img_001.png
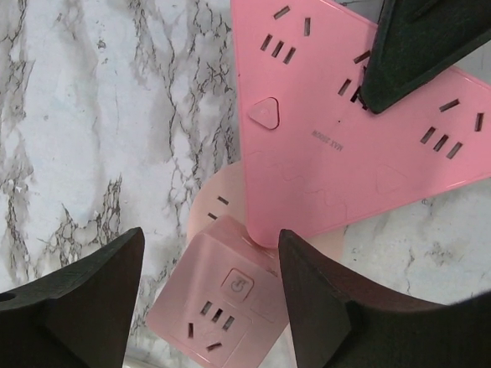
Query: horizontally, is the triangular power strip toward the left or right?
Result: right
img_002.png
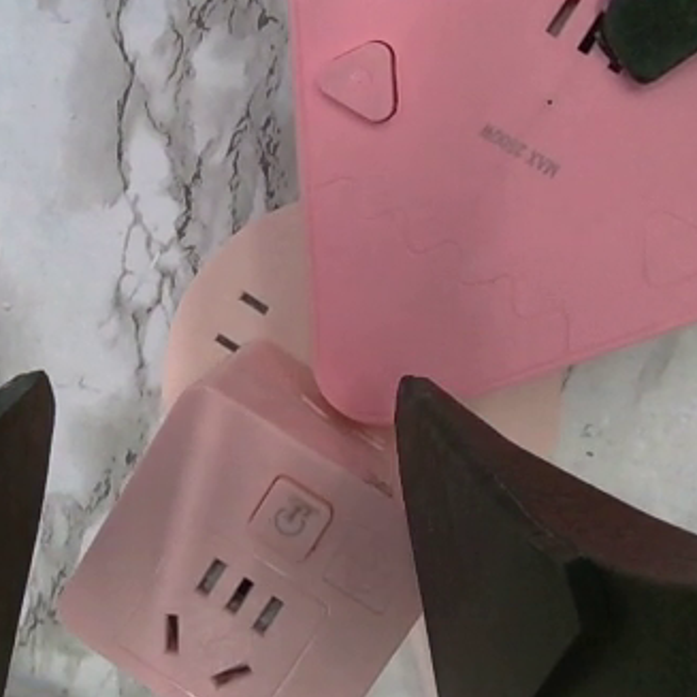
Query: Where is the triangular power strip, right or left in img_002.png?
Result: right
